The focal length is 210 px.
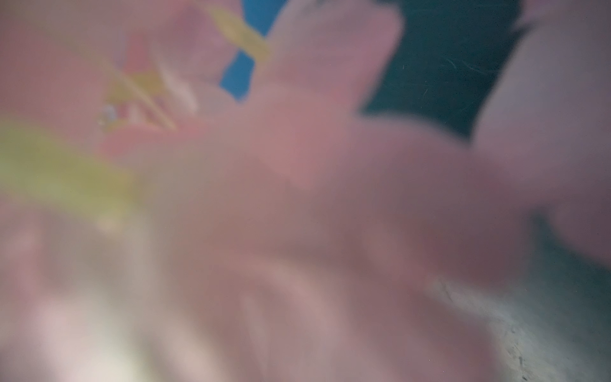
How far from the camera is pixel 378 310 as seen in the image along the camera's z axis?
0.590 ft

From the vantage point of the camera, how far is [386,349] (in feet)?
0.564

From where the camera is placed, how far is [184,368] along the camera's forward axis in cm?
5.9

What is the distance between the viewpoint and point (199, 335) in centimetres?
18.7

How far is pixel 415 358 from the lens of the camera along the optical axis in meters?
0.063

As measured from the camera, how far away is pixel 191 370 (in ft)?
0.191

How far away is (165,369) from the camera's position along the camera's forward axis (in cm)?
18.8

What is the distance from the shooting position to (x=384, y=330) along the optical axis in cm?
17.4

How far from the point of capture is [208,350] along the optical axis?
6.4 centimetres
